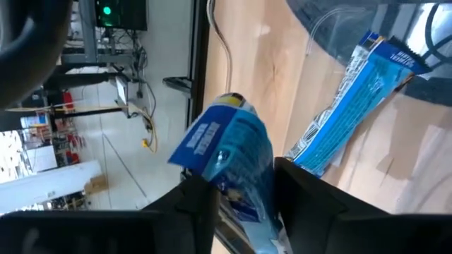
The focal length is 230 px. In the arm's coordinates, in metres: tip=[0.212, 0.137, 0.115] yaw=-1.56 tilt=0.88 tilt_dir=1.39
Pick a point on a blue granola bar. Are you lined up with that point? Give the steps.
Blue granola bar: at (229, 152)
Where the gripper would land if it went straight down: (350, 133)
Gap right in the picture ≈ 0.019 m, ignoring height (the point only appears left of the landing spot because of the viewpoint)
Gap up in the picture ≈ 0.019 m, ignoring height (the point only appears below the landing spot because of the viewpoint)
Picture right, in the arm's axes = (cos(yaw), sin(yaw)) = (cos(-1.56), sin(-1.56)) = (0.011, -1.000)
Picture up, in the arm's axes = (-sin(yaw), cos(yaw)) = (1.000, 0.011)
Move = gap right × picture right + gap up × picture up = 0.019 × (0.011, -1.000) + 0.019 × (1.000, 0.011) = (0.019, -0.019) m
New position = tip + move = (0.212, 0.137) + (0.019, -0.019) = (0.231, 0.118) m
Length of the move = √(0.019² + (-0.019)²) = 0.027 m
Lined up (within 0.02 m)? 0.027 ≥ 0.02, so no
